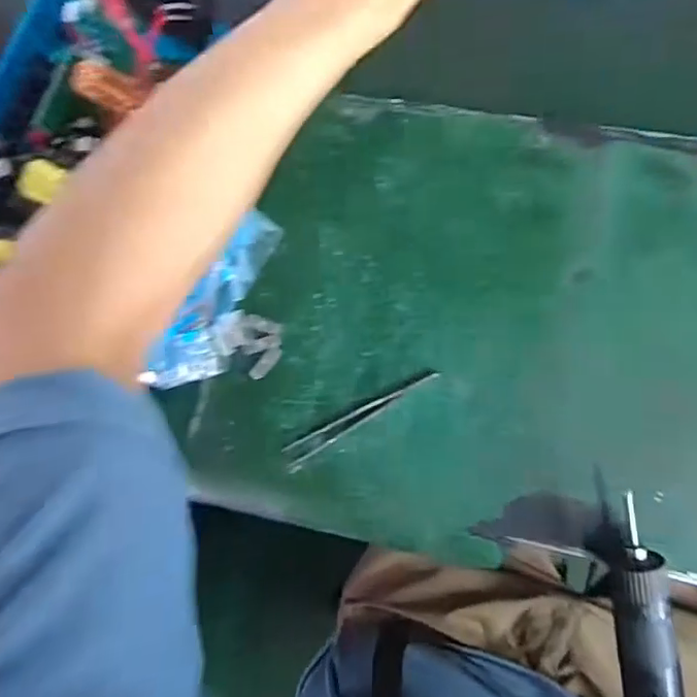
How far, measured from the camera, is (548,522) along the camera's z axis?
14.81 inches

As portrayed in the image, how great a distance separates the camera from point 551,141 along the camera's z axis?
39.8 centimetres

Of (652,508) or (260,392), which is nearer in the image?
(652,508)

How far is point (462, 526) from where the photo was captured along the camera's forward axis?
0.382 metres

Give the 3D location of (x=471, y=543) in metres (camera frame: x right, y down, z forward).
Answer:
(0.081, 0.129, 0.381)

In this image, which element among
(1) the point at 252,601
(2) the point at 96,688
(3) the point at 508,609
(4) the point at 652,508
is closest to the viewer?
(2) the point at 96,688

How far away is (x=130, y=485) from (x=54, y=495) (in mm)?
24

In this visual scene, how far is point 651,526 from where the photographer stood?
35.9cm

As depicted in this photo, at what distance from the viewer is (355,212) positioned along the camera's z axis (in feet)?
1.386

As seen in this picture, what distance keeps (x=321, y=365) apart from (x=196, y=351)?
0.300ft

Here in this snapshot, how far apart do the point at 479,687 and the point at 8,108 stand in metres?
0.552

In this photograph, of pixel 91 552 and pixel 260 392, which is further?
pixel 260 392

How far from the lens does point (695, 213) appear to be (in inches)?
14.72

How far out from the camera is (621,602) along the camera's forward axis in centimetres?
34.9

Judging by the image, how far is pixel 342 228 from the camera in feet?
1.391

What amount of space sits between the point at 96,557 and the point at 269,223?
28.6 cm

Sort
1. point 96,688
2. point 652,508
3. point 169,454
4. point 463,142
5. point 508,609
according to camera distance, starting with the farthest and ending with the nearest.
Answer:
point 508,609 → point 463,142 → point 652,508 → point 169,454 → point 96,688

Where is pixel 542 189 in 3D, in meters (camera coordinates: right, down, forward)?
(0.133, -0.109, 0.395)

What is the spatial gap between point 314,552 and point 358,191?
0.448 m

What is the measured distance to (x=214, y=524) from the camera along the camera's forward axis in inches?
26.27

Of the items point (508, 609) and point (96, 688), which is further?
point (508, 609)

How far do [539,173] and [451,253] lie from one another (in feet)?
0.267

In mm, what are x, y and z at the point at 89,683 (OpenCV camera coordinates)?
(-78, 101, 180)
